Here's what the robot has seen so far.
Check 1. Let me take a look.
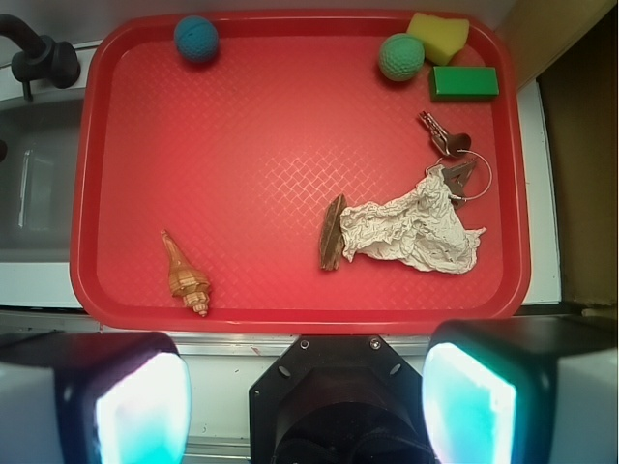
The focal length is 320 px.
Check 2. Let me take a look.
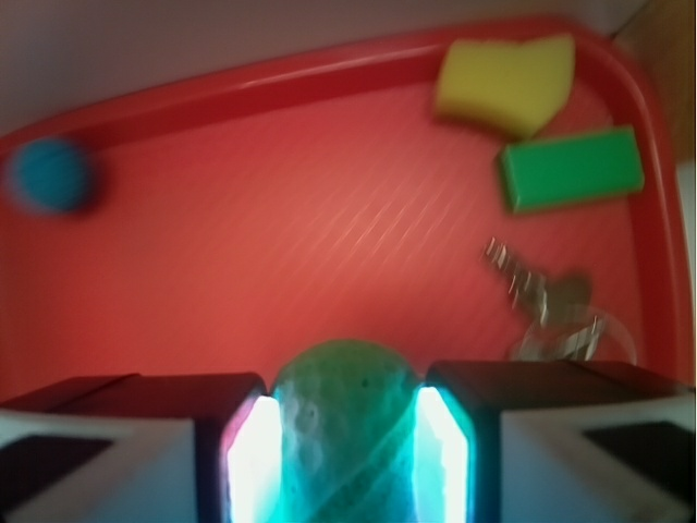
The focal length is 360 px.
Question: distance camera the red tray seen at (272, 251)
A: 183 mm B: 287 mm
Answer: A

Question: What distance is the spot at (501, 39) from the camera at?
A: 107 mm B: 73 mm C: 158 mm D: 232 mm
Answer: C

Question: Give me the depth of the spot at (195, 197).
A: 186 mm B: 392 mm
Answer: A

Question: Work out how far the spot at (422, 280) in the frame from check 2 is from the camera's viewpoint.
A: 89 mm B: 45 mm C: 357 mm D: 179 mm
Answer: D

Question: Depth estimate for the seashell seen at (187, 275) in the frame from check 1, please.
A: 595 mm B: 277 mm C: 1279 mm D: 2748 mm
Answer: B

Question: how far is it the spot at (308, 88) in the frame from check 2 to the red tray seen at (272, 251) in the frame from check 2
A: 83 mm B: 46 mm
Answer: A

